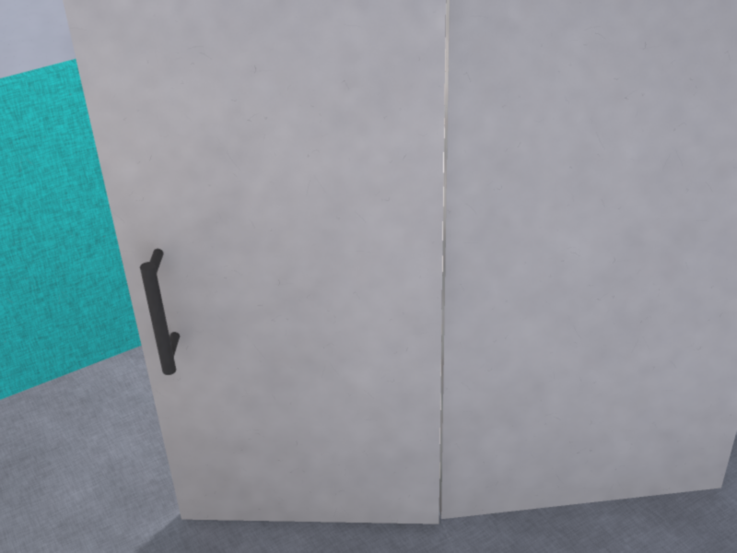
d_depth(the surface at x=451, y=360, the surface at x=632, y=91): 13.4 cm
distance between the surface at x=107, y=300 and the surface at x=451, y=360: 82.0 cm
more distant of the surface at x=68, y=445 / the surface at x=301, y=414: the surface at x=68, y=445
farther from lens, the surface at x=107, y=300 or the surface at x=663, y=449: the surface at x=107, y=300
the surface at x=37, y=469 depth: 100.8 cm
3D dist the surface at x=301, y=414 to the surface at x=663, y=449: 33.3 cm
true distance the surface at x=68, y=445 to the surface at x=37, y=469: 4.0 cm
